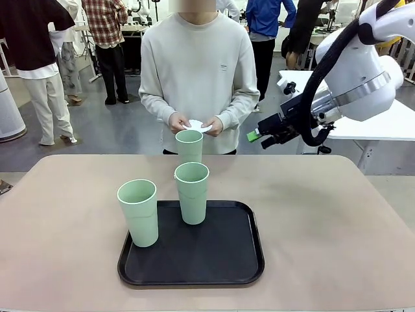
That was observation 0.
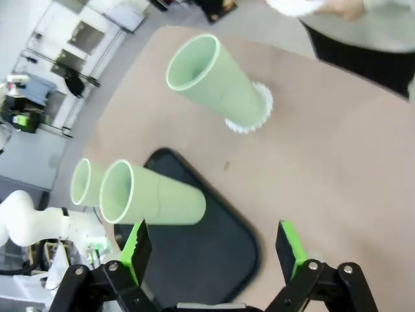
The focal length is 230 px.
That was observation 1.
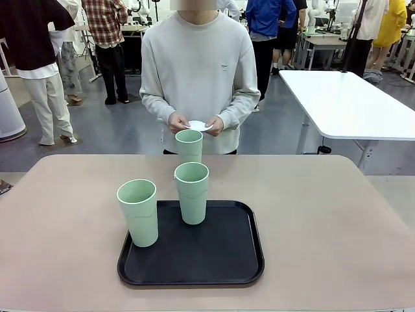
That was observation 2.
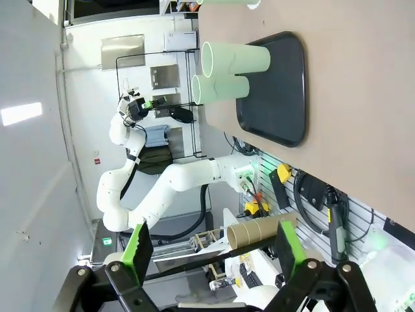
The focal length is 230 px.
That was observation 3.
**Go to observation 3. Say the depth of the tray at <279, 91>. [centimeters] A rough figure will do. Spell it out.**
Fifty-four centimetres

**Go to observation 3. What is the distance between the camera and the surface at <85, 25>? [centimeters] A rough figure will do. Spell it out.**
Three hundred forty-eight centimetres

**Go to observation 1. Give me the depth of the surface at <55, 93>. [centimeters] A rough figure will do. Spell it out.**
Three hundred twenty-one centimetres

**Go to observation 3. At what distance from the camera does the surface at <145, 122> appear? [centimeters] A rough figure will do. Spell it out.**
Four hundred twenty-three centimetres

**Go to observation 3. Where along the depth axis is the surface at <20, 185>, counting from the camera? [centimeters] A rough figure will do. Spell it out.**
Two hundred four centimetres

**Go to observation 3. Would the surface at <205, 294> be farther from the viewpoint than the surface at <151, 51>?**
Nope

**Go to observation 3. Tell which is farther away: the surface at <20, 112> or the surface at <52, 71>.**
The surface at <52, 71>

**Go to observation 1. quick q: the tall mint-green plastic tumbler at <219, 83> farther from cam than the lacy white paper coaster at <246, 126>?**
Nope

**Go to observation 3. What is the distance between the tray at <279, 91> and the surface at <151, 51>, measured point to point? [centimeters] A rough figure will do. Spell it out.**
Four hundred six centimetres

